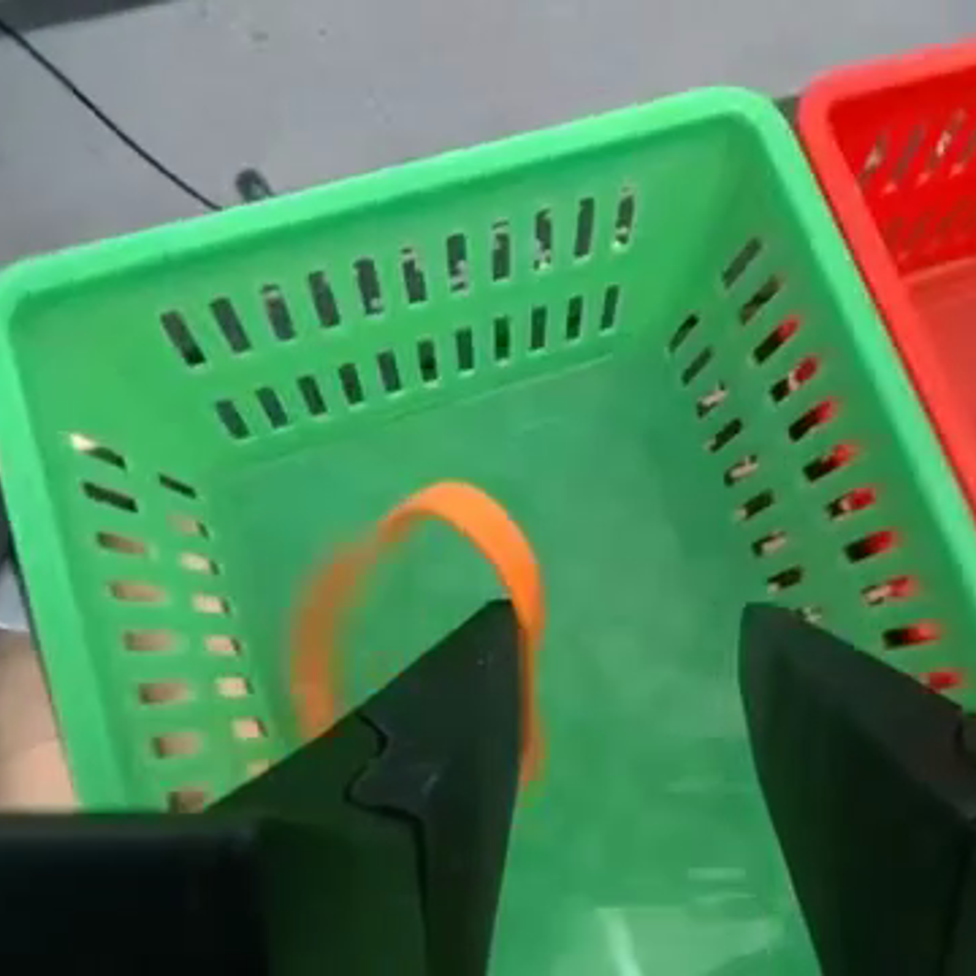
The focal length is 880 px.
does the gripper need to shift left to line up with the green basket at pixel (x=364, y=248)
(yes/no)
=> yes
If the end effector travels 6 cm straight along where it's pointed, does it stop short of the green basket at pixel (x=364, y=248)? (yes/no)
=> no
